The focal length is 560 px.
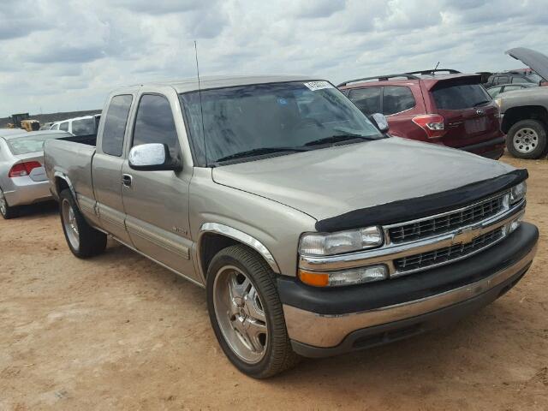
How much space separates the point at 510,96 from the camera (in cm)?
1079

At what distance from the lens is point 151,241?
14.4 ft

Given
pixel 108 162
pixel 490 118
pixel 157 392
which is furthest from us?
pixel 490 118

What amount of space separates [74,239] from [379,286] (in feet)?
15.6

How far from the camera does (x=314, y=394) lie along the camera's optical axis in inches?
126

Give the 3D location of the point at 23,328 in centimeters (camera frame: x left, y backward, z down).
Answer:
(205, -455, 100)

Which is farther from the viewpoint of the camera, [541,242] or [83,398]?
[541,242]

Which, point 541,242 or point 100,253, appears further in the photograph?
point 100,253

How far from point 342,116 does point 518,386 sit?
2302 mm

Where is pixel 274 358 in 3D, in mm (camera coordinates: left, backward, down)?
(-2, -3131, 859)

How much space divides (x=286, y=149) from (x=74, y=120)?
45.6ft

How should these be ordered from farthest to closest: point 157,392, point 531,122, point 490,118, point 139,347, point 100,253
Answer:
point 531,122
point 490,118
point 100,253
point 139,347
point 157,392

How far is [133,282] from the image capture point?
550 cm

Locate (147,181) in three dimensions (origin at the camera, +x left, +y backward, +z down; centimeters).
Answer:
(95, -420, -18)

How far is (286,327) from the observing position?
296 cm

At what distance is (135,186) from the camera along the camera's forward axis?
4383 mm

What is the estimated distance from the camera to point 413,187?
295cm

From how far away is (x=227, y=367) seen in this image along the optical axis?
3.60m

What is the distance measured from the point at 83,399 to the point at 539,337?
2.90 meters

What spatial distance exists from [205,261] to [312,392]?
1114 mm

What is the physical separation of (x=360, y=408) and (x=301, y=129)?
77.2 inches

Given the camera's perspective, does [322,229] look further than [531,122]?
No

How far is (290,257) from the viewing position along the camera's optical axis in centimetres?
284
